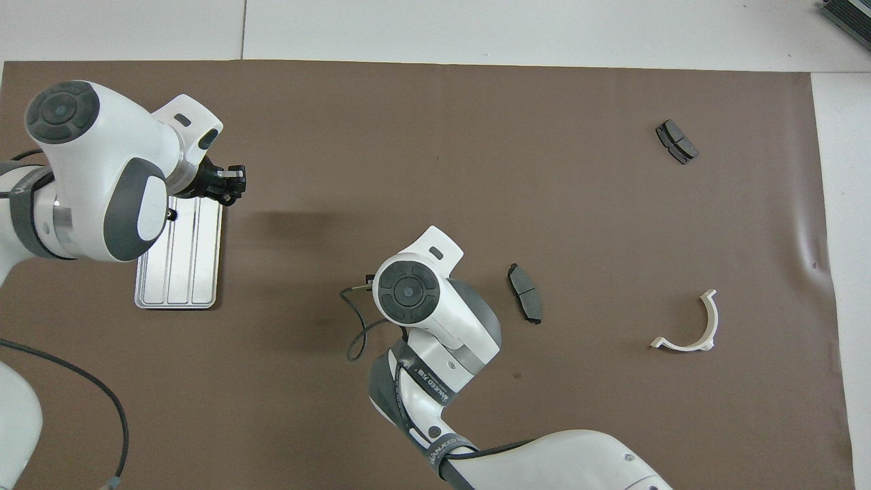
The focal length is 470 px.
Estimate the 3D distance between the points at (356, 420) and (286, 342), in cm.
18.9
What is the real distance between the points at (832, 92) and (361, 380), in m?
1.08
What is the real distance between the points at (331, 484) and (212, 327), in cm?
35.1
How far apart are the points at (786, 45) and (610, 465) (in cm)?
98.1
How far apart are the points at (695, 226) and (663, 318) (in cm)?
18.8
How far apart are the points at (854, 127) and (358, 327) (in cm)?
104.4
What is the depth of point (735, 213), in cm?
89.4
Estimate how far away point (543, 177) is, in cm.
89.8
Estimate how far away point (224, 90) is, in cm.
92.1
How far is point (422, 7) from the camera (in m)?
0.96
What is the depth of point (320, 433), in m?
0.83
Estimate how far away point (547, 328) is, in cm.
86.2
